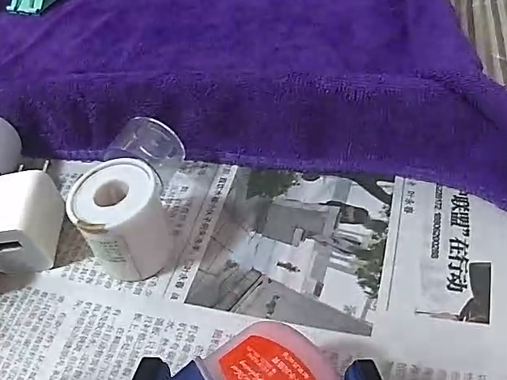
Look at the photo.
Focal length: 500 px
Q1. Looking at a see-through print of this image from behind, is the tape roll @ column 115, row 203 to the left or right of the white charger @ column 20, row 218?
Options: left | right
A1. left

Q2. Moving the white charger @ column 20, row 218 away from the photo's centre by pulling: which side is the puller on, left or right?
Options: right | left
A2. left

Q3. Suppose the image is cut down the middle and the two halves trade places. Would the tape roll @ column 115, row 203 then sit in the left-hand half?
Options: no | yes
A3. no

